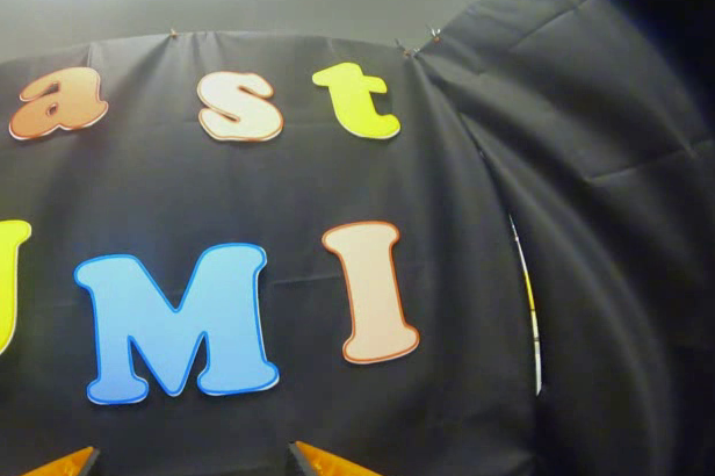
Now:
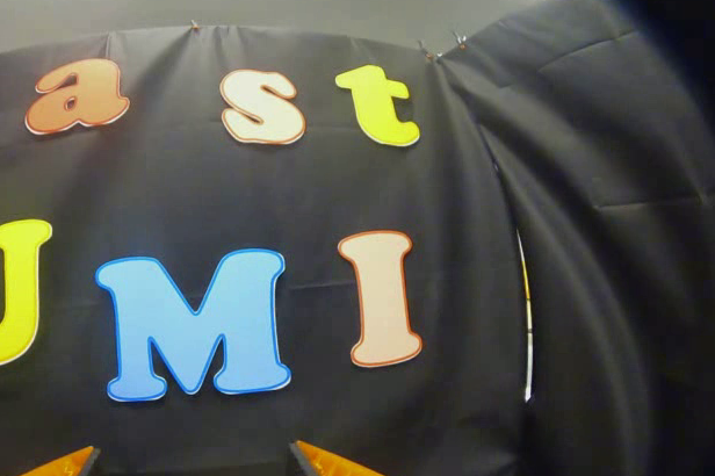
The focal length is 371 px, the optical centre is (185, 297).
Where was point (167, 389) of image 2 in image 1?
[149, 391]
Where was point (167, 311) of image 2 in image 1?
[147, 309]
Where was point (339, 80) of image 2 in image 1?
[316, 78]
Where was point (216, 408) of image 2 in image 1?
[201, 410]
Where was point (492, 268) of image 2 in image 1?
[486, 256]
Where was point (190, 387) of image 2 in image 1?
[173, 388]
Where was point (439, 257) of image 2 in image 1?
[429, 245]
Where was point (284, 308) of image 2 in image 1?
[268, 303]
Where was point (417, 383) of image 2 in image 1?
[417, 379]
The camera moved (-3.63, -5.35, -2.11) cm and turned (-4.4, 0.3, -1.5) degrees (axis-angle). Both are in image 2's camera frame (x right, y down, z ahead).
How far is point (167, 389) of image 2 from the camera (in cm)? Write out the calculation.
In image 1: (149, 391)
Lens distortion: too large to triangulate
Depth ≈ 62.2 cm
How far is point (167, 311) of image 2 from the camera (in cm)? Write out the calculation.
In image 1: (147, 309)
Lens distortion: small
With the camera's turn undone = (147, 309) rotated by (4.4, -0.3, 1.5) degrees = (145, 279)
Disparity in y = 279 − 311 = -32 px
Pixels from centre = 279 − 297 = -18 px
Depth = (focal length × move down − pixels from centre × move ahead) ÷ disparity = (371 × (-5.35) − (-18) × (-2.11)) ÷ (-32) = (-1984.85 − 37.98) ÷ (-32) = -2022.83 ÷ (-32) = 63.2 cm
